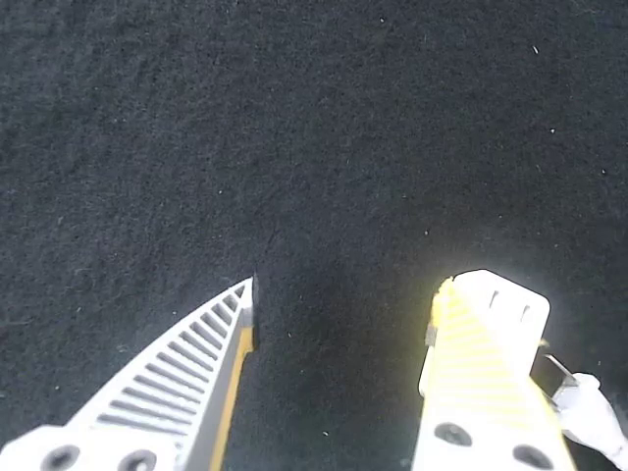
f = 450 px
1. Given the spot at <38, 241> and the spot at <467, 58>, return the one closer to the camera.
I'd say the spot at <38, 241>.
2. Which sits further from the lens, the spot at <608, 189> or the spot at <176, 301>?
That would be the spot at <608, 189>.
3. So how far away from us is the spot at <337, 406> in this picture?
Estimated at 6.2 inches.
